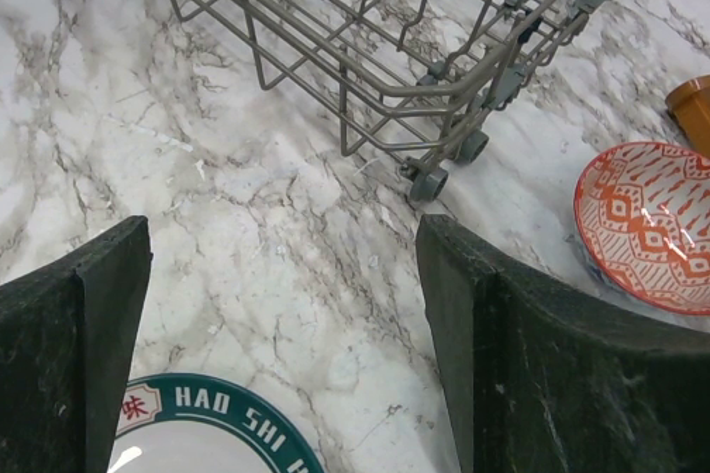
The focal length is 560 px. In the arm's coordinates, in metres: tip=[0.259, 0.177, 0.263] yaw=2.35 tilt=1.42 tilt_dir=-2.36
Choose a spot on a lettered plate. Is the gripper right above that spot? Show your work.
Lettered plate: at (192, 431)
Where the gripper would land: (309, 381)
Gap right in the picture ≈ -0.072 m
Gap up in the picture ≈ -0.030 m
Picture right, in the arm's axes = (cos(yaw), sin(yaw)) = (cos(2.35), sin(2.35)) = (-0.703, 0.711)
Picture up, in the arm's axes = (-sin(yaw), cos(yaw)) = (-0.711, -0.703)
Move = gap right · picture right + gap up · picture up = -0.072 · (-0.703, 0.711) + (-0.030) · (-0.711, -0.703) = (0.072, -0.030) m
New position = tip + move = (0.259, 0.177) + (0.072, -0.030) = (0.331, 0.147) m
Length of the move = √(0.072² + (-0.030)²) = 0.078 m
Lined up (within 0.02 m)? 0.078 ≥ 0.02, so no
